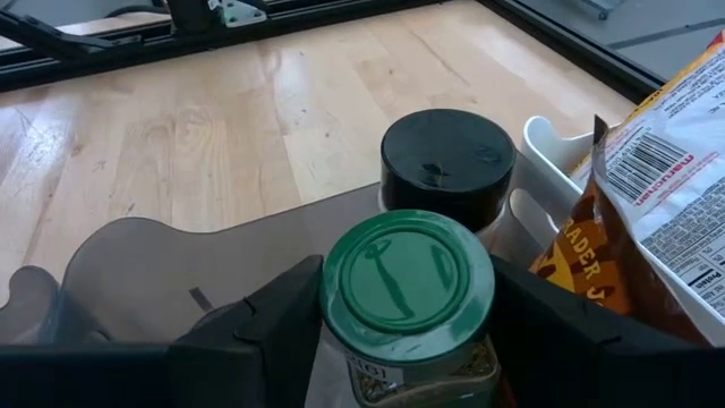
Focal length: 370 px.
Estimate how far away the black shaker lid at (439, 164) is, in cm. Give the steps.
Real span ≈ 4.5 cm
Endpoints: (381, 147), (511, 186)
Span in the image = √((511 - 381)² + (186 - 147)²) = 136 px
Distance = focal length × real span / span in the image = 370 × 4.5 / 136 = 12.2 cm
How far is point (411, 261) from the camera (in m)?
0.098
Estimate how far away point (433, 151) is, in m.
0.121
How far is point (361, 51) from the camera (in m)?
0.420
